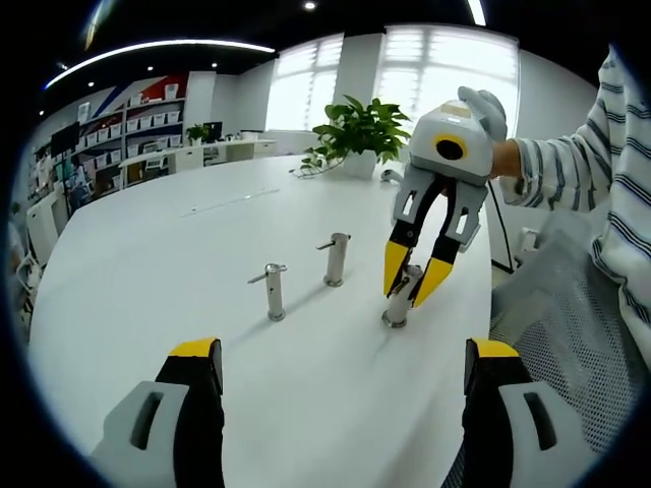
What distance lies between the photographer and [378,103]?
0.74m

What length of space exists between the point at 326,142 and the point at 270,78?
13.385 feet

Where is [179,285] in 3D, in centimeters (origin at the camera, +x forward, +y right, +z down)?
(21.6, -20.4, 4.7)

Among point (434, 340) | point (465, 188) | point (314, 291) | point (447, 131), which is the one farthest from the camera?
point (314, 291)

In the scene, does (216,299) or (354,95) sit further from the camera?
(354,95)

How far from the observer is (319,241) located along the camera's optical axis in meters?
0.36

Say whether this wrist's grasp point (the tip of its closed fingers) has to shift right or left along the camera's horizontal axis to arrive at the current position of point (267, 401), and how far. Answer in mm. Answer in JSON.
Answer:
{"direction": "left", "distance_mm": 60}

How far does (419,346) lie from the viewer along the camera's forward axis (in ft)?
0.65

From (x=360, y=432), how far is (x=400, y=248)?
15.8 centimetres

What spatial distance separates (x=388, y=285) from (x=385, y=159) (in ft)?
2.83

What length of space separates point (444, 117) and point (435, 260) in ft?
0.38

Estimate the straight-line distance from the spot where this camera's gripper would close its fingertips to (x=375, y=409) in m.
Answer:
0.08

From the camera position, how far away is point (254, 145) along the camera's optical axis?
109.18 inches

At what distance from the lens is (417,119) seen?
208.0 cm

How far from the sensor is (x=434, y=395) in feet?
0.48

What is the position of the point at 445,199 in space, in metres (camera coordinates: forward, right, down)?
(0.822, 0.446, -0.207)

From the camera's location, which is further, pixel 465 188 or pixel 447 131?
pixel 465 188

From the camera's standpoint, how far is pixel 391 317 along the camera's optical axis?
21.2 cm

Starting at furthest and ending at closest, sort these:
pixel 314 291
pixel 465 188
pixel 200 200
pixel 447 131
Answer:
pixel 200 200 → pixel 314 291 → pixel 465 188 → pixel 447 131

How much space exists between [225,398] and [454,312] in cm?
27.3

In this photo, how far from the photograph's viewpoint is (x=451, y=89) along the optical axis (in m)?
1.69

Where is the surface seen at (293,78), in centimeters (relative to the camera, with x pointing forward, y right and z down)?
(289.2, -82.7, -302.4)

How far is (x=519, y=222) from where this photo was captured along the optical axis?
1745mm

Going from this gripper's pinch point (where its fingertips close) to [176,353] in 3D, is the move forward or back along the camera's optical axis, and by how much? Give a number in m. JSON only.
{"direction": "back", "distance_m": 0.047}

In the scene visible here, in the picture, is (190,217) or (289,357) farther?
(190,217)

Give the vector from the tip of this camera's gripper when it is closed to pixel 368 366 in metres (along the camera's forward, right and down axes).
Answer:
(0.058, 0.023, 0.048)

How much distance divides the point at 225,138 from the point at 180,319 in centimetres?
384.3
